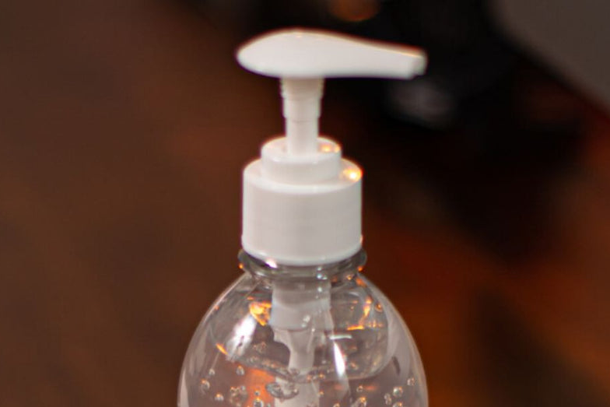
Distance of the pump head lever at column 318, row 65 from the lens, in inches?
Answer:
19.9 inches
